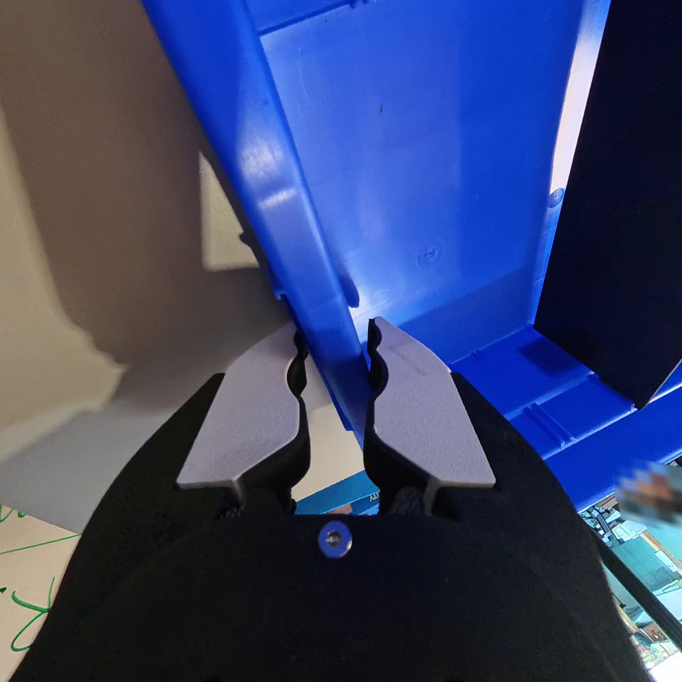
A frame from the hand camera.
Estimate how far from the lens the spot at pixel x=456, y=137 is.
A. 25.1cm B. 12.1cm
B.
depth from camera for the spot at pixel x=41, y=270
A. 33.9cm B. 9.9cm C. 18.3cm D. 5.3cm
B.
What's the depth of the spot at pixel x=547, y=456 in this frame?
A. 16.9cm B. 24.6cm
A.
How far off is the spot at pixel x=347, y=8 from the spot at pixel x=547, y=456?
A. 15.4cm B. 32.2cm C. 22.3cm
C.
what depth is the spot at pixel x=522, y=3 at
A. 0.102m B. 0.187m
A.
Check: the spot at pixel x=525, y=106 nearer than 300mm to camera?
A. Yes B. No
A.
